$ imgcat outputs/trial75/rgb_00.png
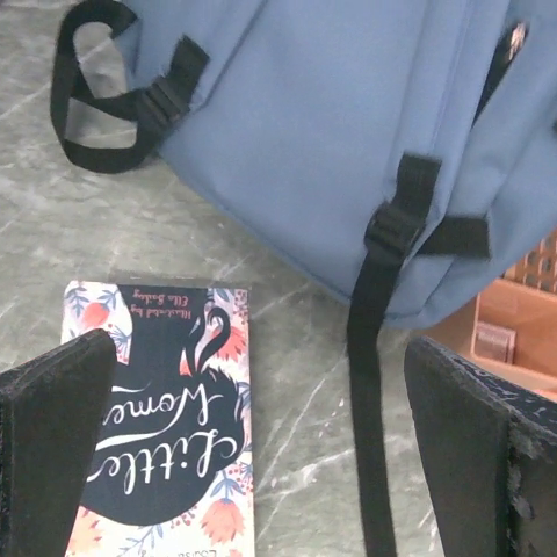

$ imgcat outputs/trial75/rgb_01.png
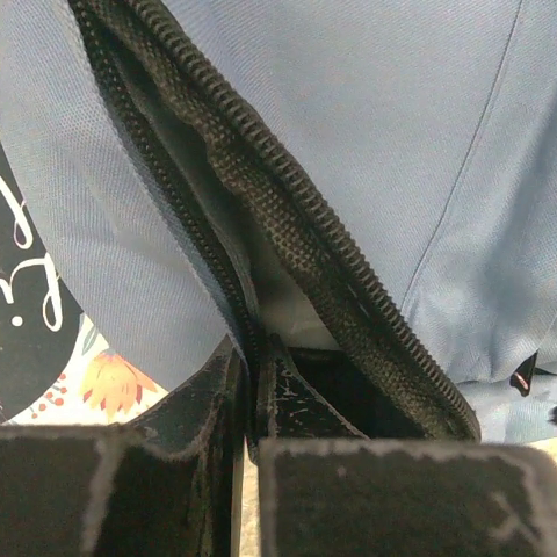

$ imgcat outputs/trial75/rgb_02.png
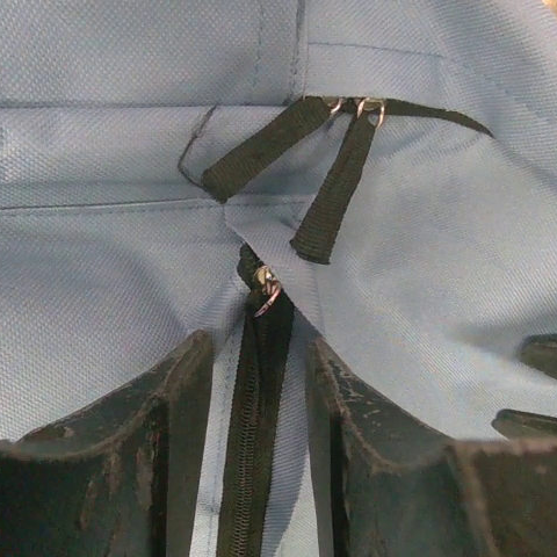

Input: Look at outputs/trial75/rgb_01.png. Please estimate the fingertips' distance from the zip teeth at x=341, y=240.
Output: Around 0.071 m.
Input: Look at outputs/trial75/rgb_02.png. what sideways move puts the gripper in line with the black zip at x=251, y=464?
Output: Left by 0.002 m.
